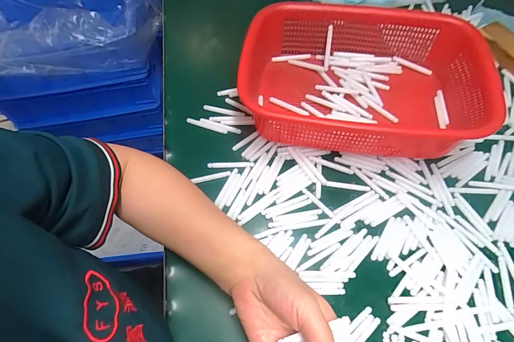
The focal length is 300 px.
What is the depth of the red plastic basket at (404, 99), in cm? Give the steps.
Opposite edges: (237, 70), (503, 91)
Real size ≈ 34.7 cm
Size in the image = √((503 − 237)² + (91 − 70)²) = 267 px
Depth = focal length × real size ÷ size in the image = 300 × 34.7 ÷ 267 = 39.0 cm
